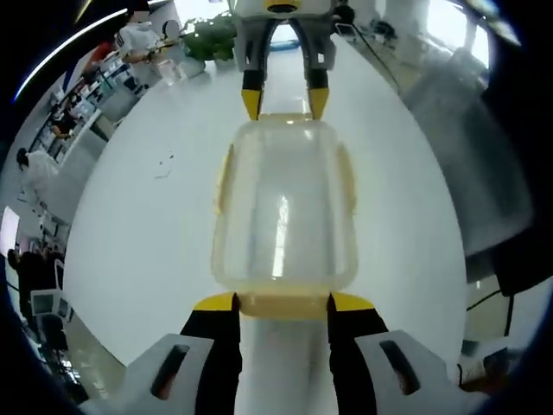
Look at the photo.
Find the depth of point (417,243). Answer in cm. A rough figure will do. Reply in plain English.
The image puts point (417,243) at a depth of 22 cm.
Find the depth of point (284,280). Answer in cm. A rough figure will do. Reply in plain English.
The image puts point (284,280) at a depth of 21 cm.
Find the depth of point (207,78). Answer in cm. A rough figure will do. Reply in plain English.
The image puts point (207,78) at a depth of 56 cm.
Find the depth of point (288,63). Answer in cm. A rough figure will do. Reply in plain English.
The image puts point (288,63) at a depth of 51 cm.
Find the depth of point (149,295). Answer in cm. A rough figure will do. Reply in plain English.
The image puts point (149,295) at a depth of 23 cm.
